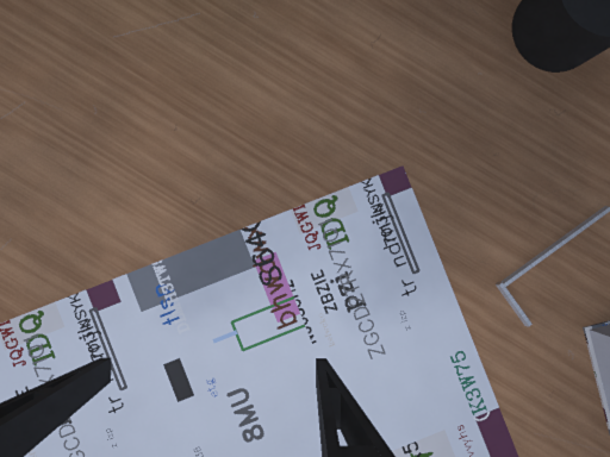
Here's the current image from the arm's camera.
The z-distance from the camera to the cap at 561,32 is 0.13 m.
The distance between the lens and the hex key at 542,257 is 0.14 m.
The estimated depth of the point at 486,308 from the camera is 0.14 m.
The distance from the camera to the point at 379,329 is 0.14 m.
